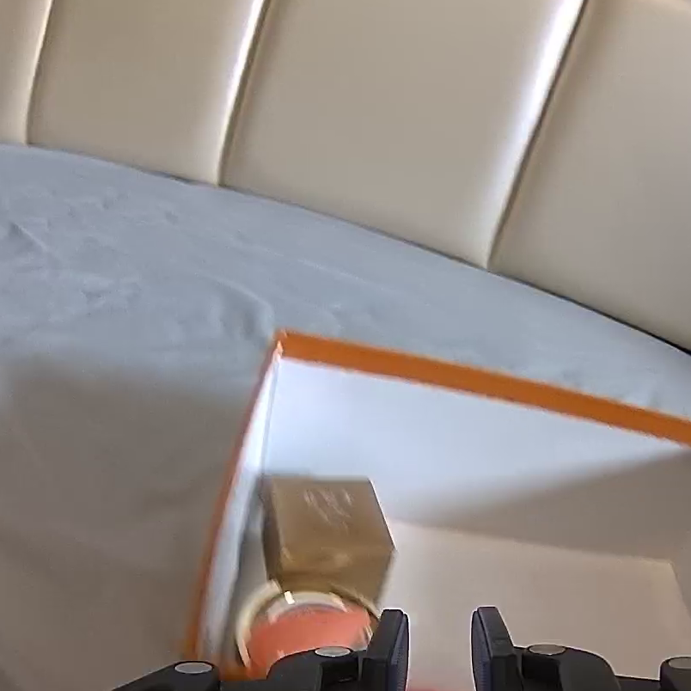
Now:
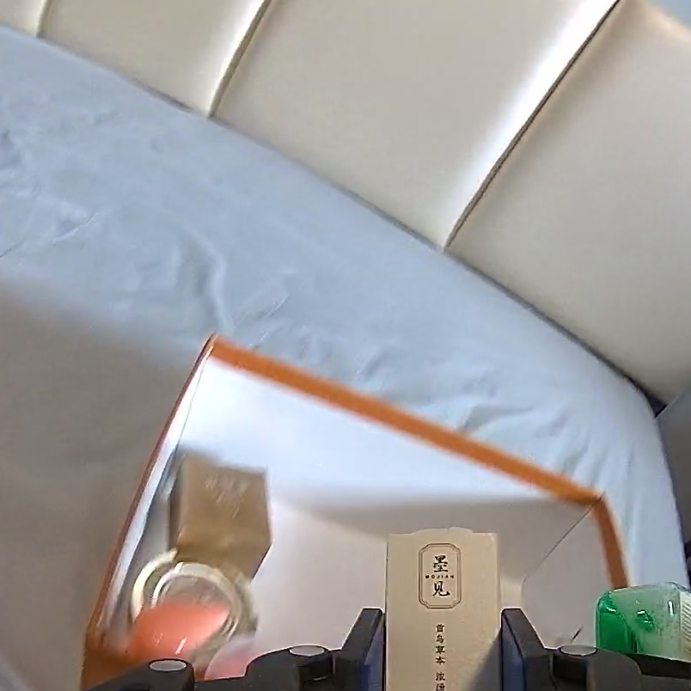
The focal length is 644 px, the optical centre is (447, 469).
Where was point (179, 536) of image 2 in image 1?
[281, 564]
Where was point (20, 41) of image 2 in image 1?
[10, 151]
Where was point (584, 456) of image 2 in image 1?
hidden
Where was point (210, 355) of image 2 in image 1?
[281, 350]
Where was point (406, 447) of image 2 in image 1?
[523, 420]
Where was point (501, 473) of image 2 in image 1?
[630, 431]
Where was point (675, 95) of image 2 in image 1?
[675, 59]
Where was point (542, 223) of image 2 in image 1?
[580, 218]
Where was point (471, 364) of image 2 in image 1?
[549, 364]
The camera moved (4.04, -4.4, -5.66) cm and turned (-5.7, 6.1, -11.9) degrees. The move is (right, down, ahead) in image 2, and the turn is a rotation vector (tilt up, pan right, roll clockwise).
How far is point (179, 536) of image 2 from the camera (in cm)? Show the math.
Same point in image 1: (281, 564)
Lens distortion: too large to triangulate
Depth by eye: about 34.9 cm
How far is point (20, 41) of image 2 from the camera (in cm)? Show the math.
Same point in image 1: (10, 151)
Lens distortion: too large to triangulate
Depth by eye: about 79.5 cm
